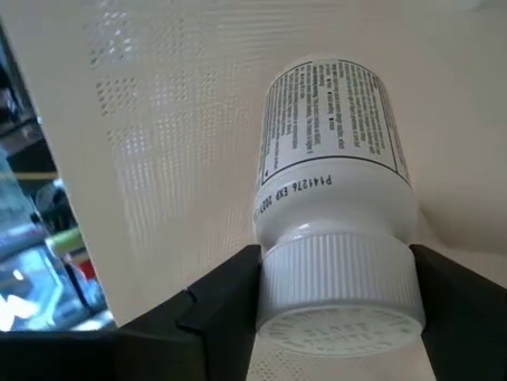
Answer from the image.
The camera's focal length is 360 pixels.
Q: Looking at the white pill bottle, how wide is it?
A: 4.6cm
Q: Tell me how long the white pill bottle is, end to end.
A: 9.3cm
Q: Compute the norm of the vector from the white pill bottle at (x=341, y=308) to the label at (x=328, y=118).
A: 5.5cm
